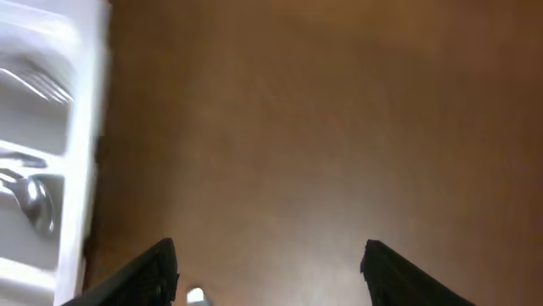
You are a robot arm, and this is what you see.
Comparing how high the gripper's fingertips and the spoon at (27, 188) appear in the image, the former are lower.
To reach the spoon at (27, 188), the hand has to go left.
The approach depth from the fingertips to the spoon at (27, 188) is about 15.4 cm.
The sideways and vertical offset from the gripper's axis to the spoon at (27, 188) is 23.7 cm left and 7.2 cm down.
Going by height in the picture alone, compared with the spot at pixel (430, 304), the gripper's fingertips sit higher.
